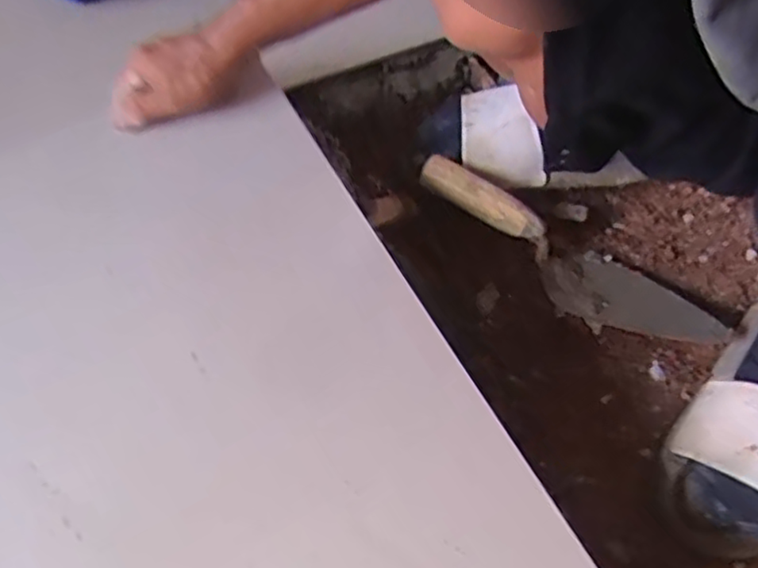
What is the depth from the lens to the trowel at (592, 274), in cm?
56.4
